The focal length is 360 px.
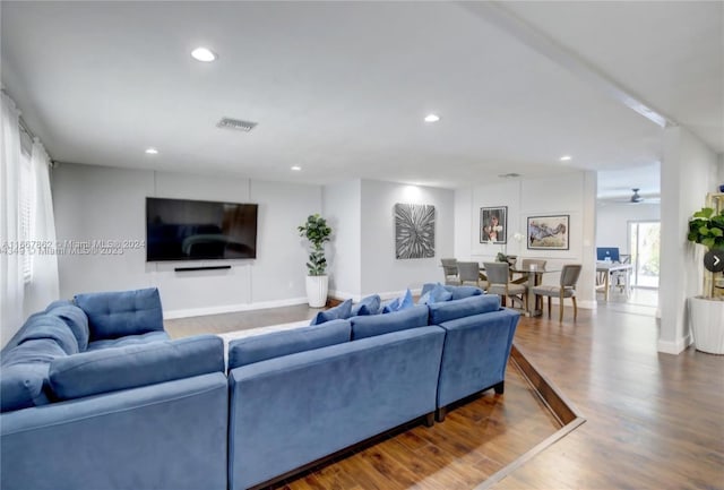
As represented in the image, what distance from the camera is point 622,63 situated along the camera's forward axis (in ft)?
8.27

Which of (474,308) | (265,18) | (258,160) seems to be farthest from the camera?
(258,160)

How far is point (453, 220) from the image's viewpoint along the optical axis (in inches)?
348

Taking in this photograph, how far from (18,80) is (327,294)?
5772 mm

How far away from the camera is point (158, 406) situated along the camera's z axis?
1.56 m

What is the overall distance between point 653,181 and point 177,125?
948 centimetres

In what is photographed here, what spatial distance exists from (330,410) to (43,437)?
1.26 m

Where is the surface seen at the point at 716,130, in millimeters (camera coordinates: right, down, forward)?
(3986, -1284, 4074)

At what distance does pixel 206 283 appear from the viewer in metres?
6.54

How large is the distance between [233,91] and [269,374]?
2221 mm

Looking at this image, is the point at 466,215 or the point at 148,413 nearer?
the point at 148,413

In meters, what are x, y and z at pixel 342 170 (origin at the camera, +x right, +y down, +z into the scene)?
(-0.34, -1.27, 6.18)

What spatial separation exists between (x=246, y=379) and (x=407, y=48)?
6.89 ft

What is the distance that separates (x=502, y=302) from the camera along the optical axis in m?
6.60

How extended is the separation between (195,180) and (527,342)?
582cm

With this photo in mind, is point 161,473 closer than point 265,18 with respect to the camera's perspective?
Yes

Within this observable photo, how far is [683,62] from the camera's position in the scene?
8.27 ft

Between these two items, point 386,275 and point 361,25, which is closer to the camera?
point 361,25

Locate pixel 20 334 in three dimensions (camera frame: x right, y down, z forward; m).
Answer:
(-2.05, 0.54, 2.18)

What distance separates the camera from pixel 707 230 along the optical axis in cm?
400

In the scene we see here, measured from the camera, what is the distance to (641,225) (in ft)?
35.8

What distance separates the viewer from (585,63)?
8.12ft

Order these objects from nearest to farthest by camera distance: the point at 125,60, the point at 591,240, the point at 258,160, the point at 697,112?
the point at 125,60 → the point at 697,112 → the point at 258,160 → the point at 591,240
